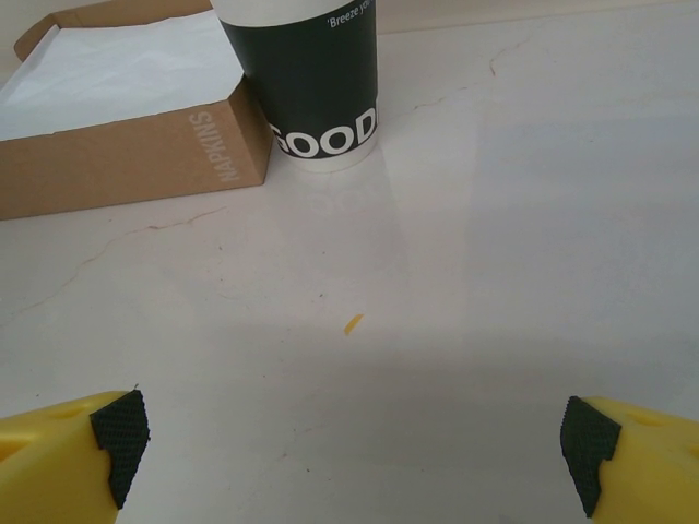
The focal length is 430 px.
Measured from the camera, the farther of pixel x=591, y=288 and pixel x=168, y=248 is pixel x=168, y=248.
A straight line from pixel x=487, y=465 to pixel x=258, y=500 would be 8.2 centimeters long.
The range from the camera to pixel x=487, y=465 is 14.7 centimeters.
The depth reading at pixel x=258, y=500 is 15.2 centimeters.
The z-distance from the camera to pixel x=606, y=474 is 8.0 centimeters.
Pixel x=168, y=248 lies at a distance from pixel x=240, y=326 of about 7.7 centimeters.
